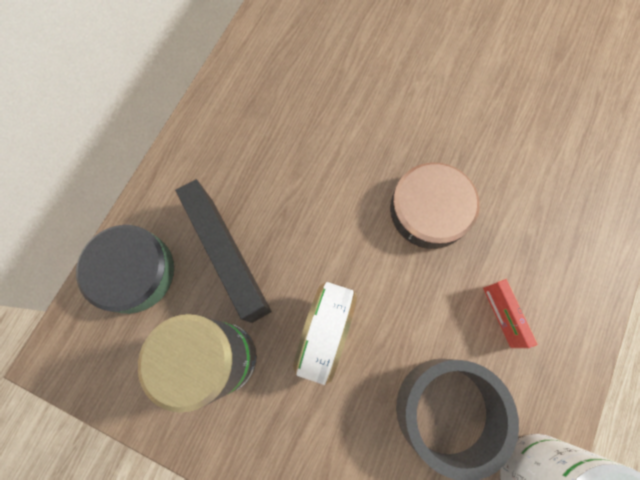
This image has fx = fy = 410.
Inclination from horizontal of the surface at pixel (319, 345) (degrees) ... 18
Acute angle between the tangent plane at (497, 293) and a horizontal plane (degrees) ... 89
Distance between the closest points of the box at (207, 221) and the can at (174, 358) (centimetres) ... 0.9
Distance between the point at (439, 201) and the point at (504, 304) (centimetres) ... 11.4
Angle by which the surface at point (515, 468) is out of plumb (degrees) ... 0
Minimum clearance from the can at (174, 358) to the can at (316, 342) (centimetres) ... 3.8
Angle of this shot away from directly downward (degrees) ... 15
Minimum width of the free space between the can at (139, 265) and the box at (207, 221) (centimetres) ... 4.0
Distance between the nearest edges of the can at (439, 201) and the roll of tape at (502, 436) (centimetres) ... 10.8
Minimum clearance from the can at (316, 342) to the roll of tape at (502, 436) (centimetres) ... 6.6
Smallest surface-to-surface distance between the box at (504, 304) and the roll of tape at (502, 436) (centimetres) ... 4.1
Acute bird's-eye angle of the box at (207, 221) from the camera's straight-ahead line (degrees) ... 28
